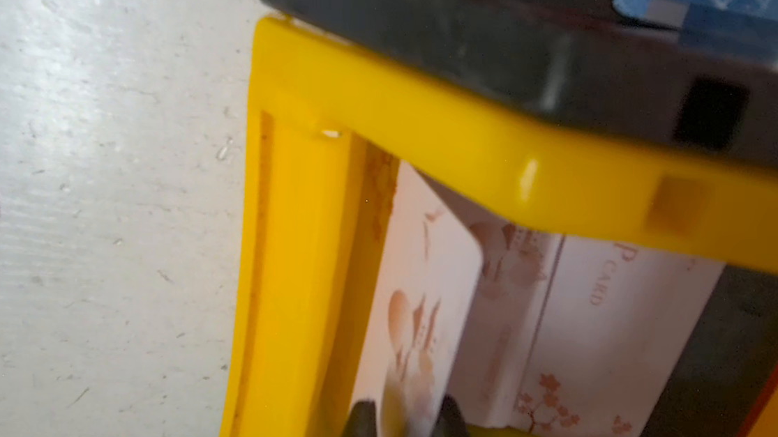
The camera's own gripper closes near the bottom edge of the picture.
<question>How far must the fingertips go to be at the white card at [416, 314]?</question>
<answer>0.028 m</answer>
<question>side-to-side offset of the yellow bin at [488, 175] from fingertips</question>
<answer>Right by 0.008 m</answer>
<question>In the end effector frame, what up/down move lines me up with the yellow bin at [488, 175]?</question>
<answer>Up by 0.064 m</answer>
